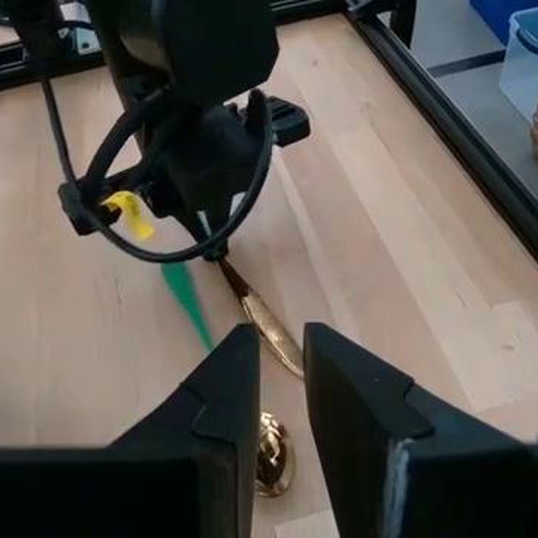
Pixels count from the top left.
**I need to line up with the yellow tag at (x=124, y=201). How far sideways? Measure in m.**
left 0.081

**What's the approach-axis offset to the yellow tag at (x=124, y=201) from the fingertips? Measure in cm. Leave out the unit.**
21.4

